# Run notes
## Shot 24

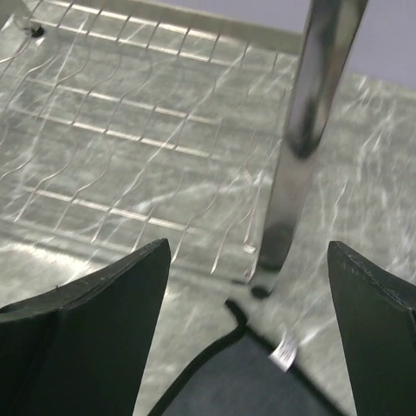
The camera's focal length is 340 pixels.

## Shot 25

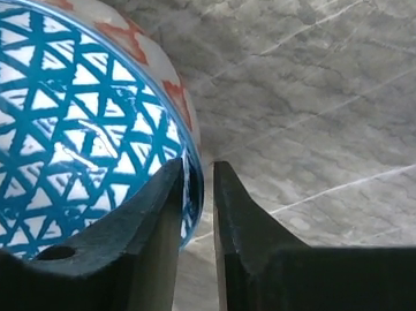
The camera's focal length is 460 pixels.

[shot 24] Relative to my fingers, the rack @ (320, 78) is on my right.
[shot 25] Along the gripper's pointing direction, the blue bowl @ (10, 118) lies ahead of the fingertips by 0.03 m.
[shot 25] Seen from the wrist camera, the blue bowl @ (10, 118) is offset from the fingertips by 0.08 m to the left.
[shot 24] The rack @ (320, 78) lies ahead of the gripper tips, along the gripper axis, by 0.05 m.
